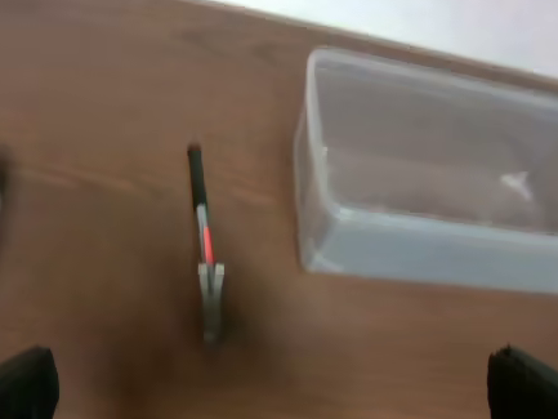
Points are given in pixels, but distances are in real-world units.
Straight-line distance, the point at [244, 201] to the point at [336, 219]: 13.2 centimeters.
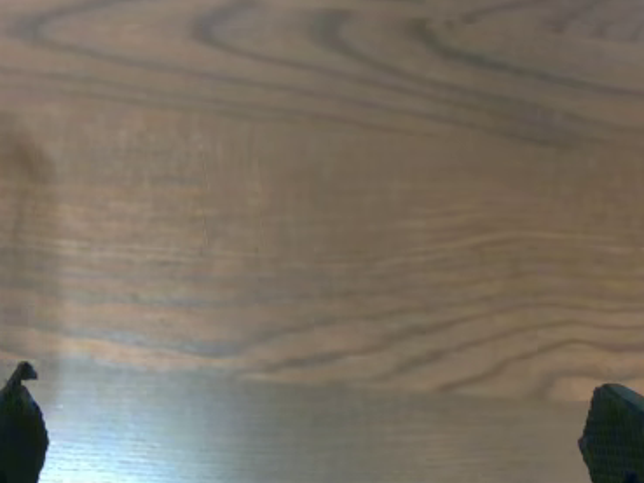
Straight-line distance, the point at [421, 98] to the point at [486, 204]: 9.7 centimeters.
